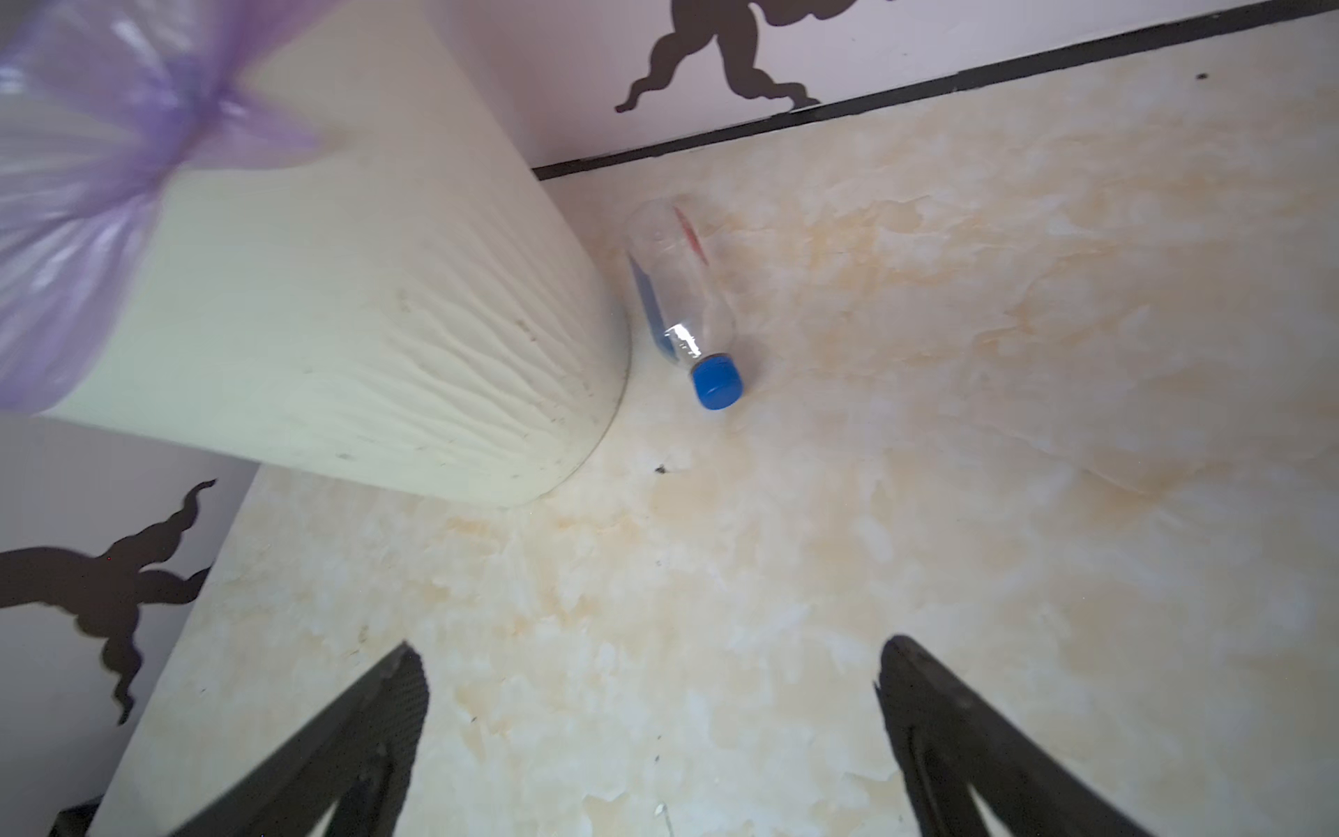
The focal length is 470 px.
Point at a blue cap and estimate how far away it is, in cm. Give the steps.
Location: (718, 381)
Edges: (707, 357), (726, 406)
Size in the image = √((726 − 707)² + (406 − 357)²) = 53 px
True size ≈ 3.2 cm
Depth = focal length × true size ÷ size in the image = 470 × 3.2 ÷ 53 = 28.4 cm
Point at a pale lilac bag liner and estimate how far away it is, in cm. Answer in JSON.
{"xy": [123, 102], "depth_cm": 12.1}
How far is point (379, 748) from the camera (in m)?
0.080
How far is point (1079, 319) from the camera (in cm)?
25.7
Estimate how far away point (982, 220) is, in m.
0.301
